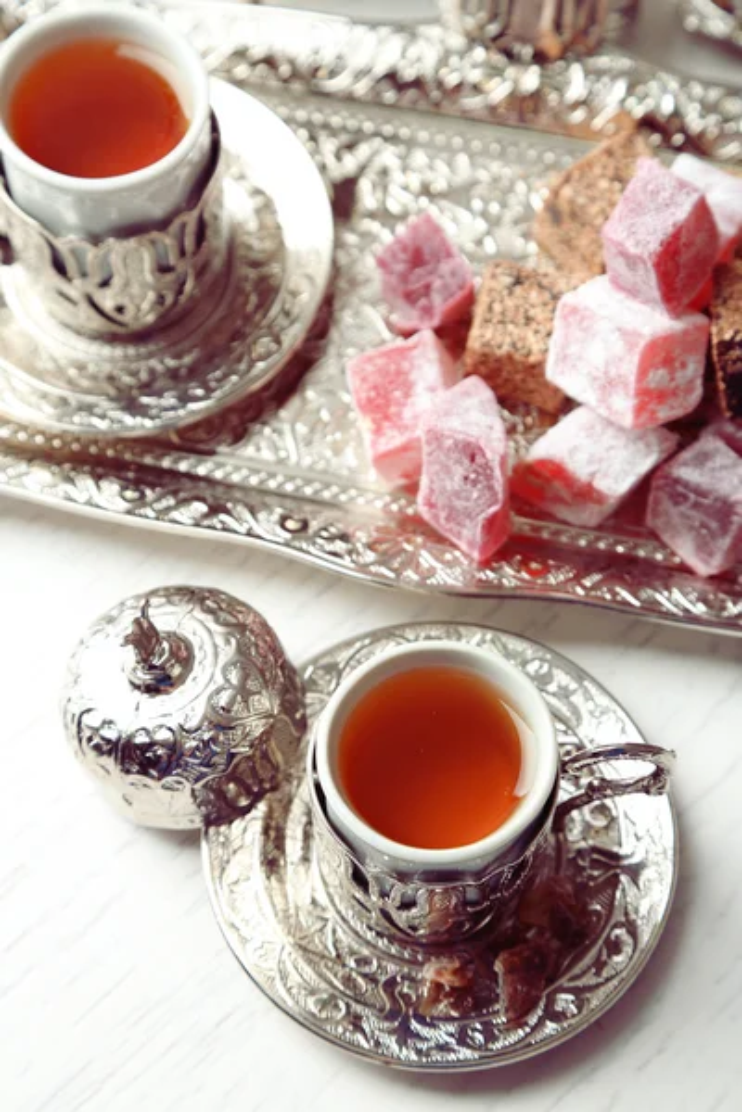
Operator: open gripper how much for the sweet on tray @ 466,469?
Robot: About 2 cm
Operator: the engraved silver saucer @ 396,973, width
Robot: About 11 cm
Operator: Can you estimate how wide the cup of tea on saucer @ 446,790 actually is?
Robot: About 7 cm
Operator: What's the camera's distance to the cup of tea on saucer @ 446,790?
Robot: About 50 cm
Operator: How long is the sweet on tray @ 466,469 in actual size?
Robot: About 5 cm
